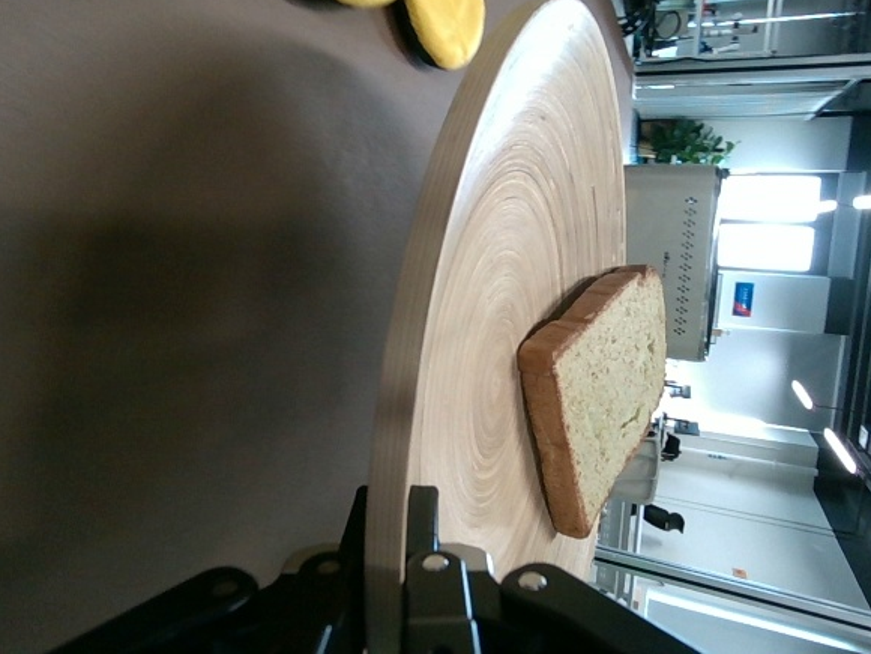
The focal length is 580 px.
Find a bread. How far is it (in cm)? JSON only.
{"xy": [595, 364], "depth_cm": 29.8}
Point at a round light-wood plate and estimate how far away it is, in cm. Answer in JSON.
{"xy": [521, 218], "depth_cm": 24.6}
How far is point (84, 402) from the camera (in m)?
0.152
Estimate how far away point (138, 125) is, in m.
0.159
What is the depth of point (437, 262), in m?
0.120
